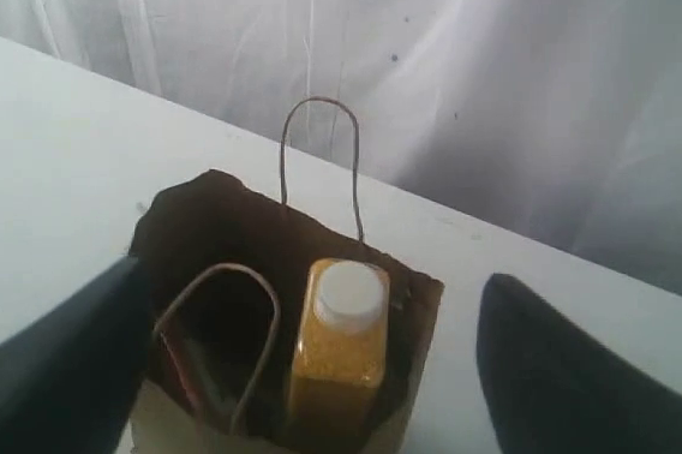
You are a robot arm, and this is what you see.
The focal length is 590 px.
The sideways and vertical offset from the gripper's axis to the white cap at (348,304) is 2.0 cm to the right and 13.2 cm down.
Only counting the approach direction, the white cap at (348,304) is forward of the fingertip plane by 19.0 cm.
